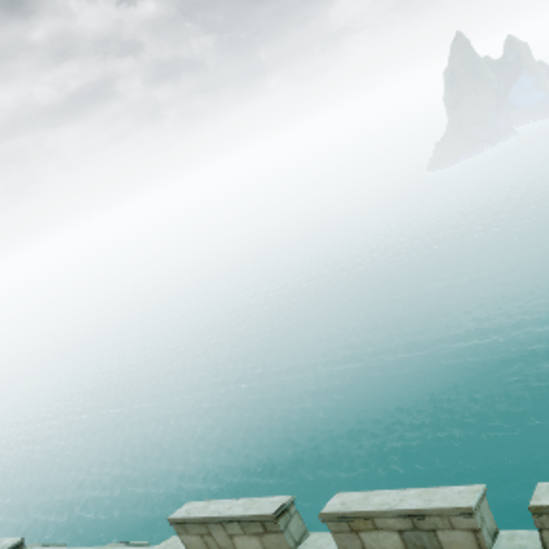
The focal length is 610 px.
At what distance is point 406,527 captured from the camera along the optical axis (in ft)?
25.3

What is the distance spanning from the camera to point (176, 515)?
1030 centimetres

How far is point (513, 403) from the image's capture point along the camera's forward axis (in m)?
64.9

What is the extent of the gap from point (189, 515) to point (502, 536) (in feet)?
17.3

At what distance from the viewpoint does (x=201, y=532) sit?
32.7 ft

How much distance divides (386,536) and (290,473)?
61.2 m

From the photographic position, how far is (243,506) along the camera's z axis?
9713 mm

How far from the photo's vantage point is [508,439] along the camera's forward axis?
6161 centimetres

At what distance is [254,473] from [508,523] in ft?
100

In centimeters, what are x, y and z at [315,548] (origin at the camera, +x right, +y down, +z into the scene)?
(65, 438, 901)

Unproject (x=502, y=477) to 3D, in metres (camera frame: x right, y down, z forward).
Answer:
(23.47, 21.09, 58.17)

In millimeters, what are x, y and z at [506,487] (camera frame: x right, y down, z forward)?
(23607, 21825, 57345)

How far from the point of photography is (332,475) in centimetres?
6153

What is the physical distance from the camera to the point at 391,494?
825cm

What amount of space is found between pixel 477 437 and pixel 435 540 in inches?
2337

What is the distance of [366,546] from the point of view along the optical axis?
8.22m
